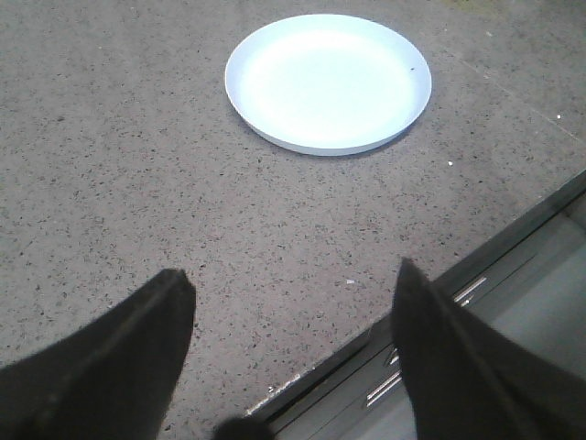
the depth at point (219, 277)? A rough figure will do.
31 cm.
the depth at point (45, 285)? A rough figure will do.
30 cm.
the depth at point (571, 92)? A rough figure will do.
42 cm.
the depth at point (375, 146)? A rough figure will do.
37 cm.
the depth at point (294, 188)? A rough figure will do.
35 cm.
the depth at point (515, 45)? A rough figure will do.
46 cm.
